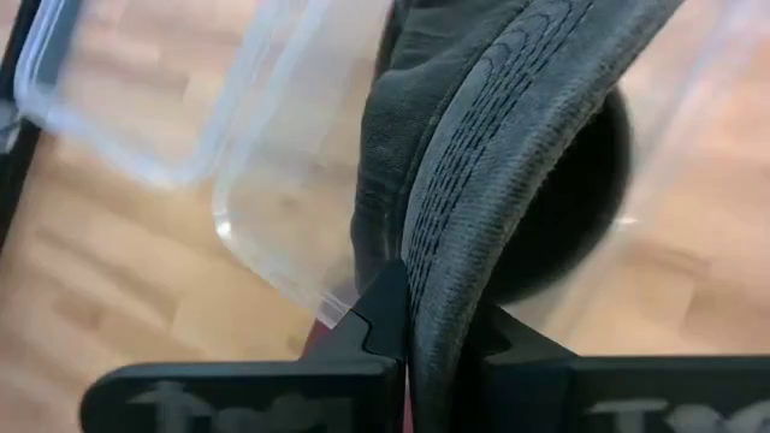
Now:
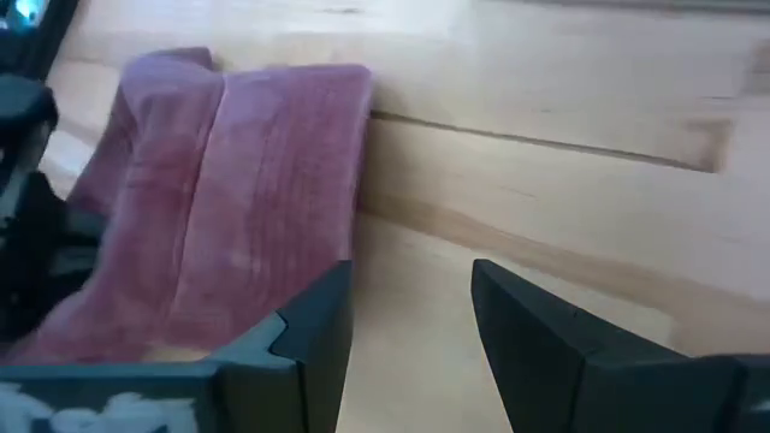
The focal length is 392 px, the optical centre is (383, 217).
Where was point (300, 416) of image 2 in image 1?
on the gripper
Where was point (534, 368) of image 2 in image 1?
on the gripper
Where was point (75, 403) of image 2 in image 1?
on the gripper
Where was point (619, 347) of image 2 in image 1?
on the gripper
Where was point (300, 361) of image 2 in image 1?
on the gripper
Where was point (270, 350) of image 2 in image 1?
on the gripper
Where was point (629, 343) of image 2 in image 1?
on the gripper
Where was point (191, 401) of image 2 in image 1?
on the gripper
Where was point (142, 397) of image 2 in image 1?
on the gripper
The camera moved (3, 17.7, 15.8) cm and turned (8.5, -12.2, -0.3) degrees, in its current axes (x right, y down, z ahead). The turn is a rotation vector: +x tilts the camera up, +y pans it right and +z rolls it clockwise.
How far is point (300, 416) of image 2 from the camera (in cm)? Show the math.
Match in image 1: it moves with the camera, so can't triangulate
Estimated depth ≈ 5.8 cm
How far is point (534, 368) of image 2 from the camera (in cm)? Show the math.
Match in image 1: it moves with the camera, so can't triangulate
Estimated depth ≈ 7.2 cm
